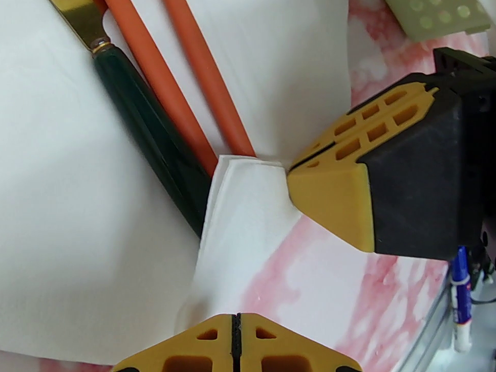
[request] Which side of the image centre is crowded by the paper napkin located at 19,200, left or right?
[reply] Left
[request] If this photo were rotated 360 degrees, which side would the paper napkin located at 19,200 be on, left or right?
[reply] Left
